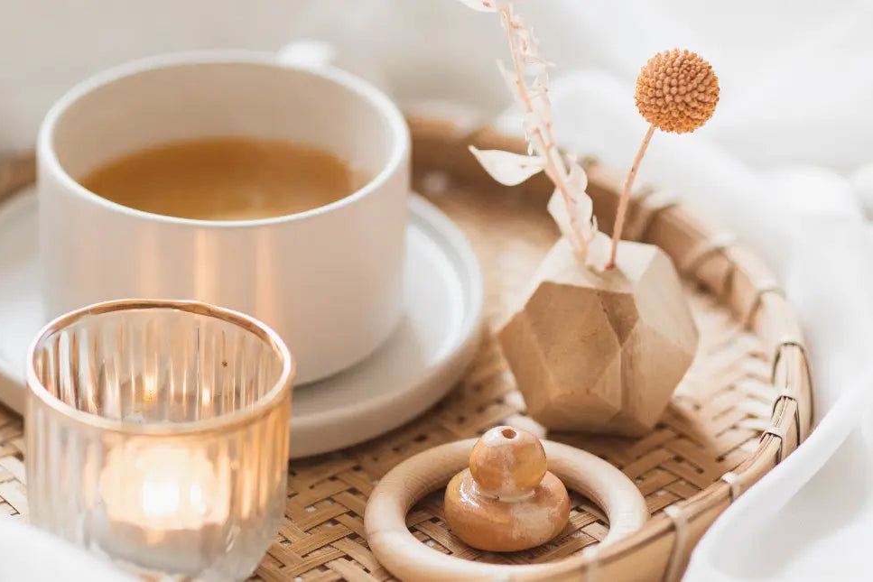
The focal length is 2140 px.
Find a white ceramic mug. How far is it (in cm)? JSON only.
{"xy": [233, 257], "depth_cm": 56.6}
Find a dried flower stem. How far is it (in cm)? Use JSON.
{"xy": [626, 198], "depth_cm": 56.0}
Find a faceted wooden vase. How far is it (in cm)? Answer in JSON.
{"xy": [602, 341], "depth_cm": 56.8}
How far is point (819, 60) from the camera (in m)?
0.726
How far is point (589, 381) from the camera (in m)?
0.569
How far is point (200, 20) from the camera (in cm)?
74.0
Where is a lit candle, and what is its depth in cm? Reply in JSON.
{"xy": [164, 504], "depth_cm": 50.4}
